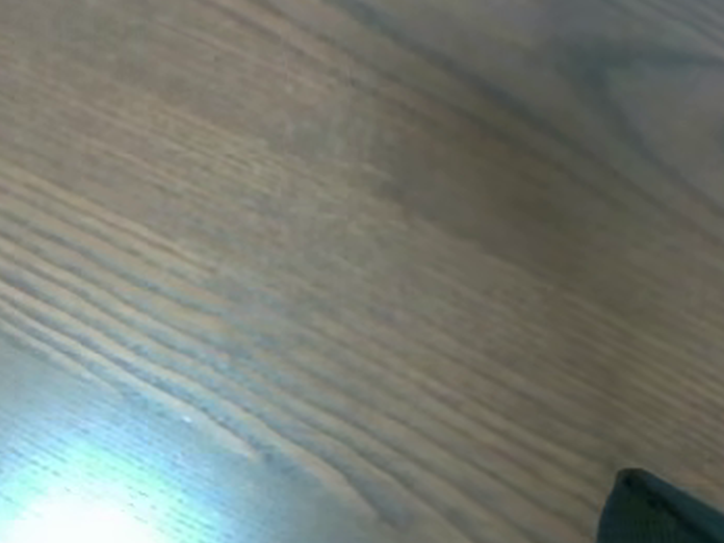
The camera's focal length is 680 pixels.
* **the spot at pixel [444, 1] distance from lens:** 35.8 cm.
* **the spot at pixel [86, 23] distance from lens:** 33.3 cm.
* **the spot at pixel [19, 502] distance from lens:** 31.0 cm.
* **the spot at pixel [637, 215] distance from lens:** 36.1 cm.
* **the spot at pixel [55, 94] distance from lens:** 32.8 cm.
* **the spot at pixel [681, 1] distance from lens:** 37.4 cm.
